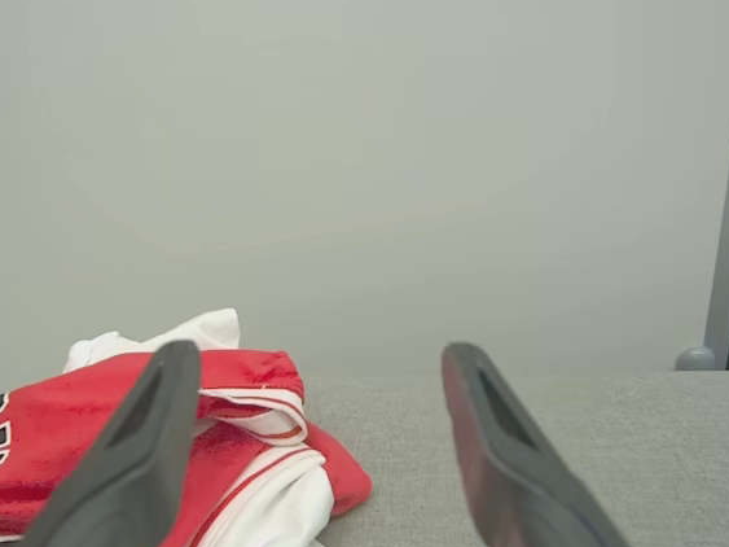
far object pixel column 527, row 473 vs pixel column 174, row 170: Pixel column 174, row 170
larger camera distance pixel column 452, row 528 or pixel column 580, row 266: Pixel column 580, row 266
sensor-to-pixel column 408, row 104 distance: 0.678 meters
